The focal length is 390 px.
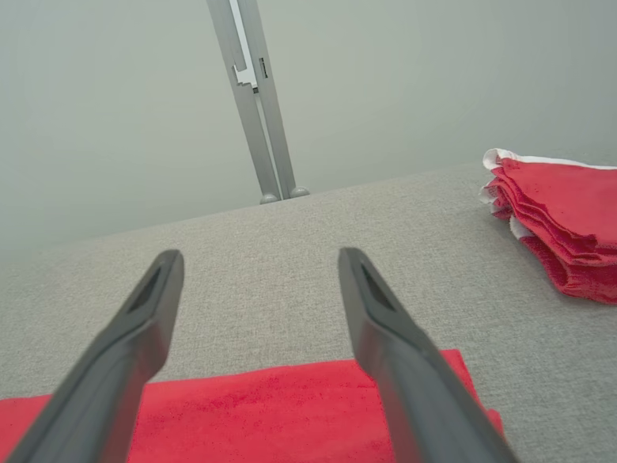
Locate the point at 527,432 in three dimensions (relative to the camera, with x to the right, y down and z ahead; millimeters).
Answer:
(116, 108, 227)

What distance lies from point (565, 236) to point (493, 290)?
58 millimetres

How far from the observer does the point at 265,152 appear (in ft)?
2.548

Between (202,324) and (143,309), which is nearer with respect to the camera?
(143,309)

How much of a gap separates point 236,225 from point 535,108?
0.608 m

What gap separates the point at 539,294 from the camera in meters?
0.301

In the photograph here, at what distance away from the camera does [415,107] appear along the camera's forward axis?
2.445ft

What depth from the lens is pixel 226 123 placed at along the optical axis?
73.6 cm

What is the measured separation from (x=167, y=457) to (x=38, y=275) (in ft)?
1.162

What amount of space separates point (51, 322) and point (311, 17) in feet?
1.972

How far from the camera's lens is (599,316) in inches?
10.98

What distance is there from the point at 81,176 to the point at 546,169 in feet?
2.608

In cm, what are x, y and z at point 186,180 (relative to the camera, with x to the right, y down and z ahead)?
(-25.6, -10.8, 78.7)

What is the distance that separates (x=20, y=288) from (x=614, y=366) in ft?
1.835

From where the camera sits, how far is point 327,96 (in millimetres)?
726

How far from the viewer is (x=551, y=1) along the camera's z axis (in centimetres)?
66.5

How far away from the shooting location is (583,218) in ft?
0.958

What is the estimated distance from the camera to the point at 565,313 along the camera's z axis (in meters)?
0.284

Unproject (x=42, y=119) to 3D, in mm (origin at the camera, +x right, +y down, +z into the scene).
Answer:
(-527, -223, 696)

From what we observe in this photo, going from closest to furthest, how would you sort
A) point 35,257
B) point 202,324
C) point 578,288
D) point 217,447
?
1. point 217,447
2. point 578,288
3. point 202,324
4. point 35,257

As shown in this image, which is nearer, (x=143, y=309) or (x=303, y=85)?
(x=143, y=309)

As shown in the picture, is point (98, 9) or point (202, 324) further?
point (98, 9)

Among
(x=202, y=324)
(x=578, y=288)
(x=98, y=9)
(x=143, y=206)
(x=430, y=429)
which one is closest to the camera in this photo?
(x=430, y=429)
